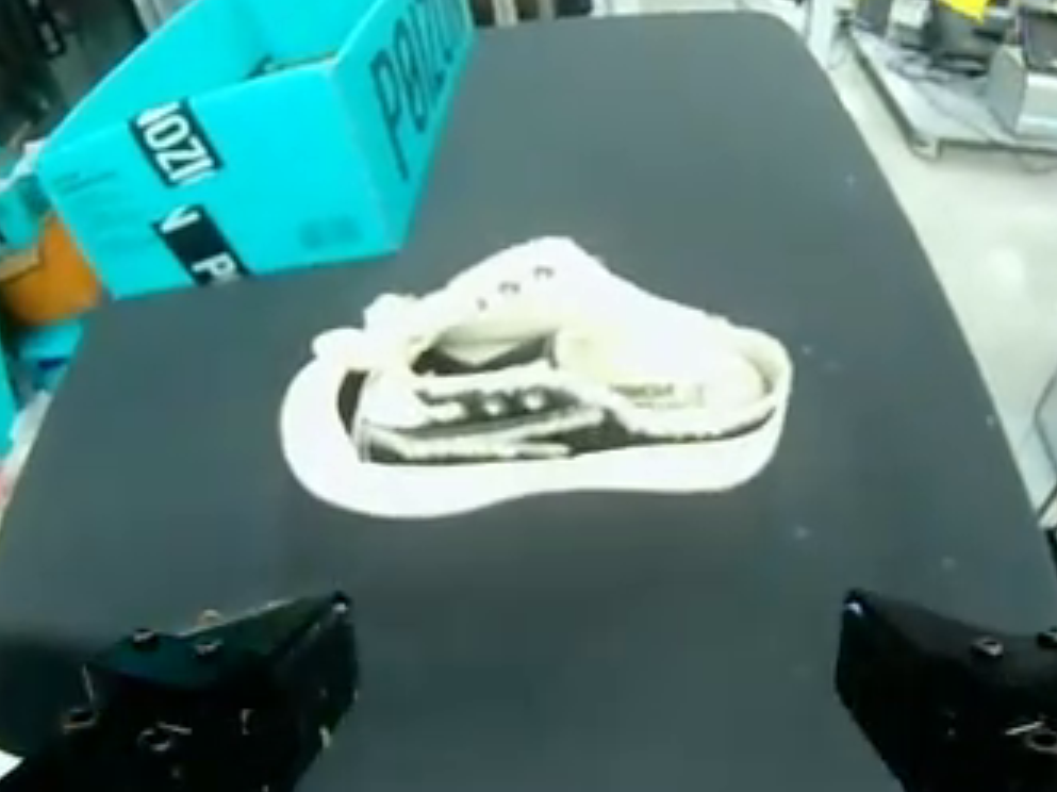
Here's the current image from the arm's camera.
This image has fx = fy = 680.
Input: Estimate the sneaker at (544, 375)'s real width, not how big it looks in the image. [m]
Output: About 0.123 m
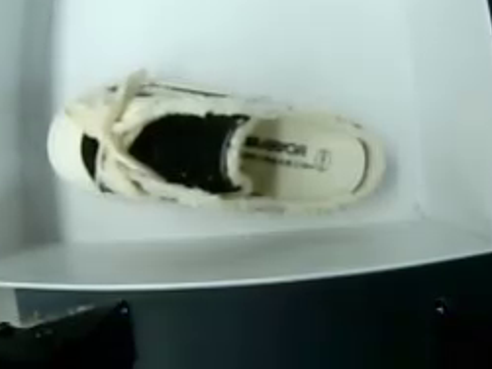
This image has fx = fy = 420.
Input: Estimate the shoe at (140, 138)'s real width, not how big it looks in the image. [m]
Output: About 0.069 m
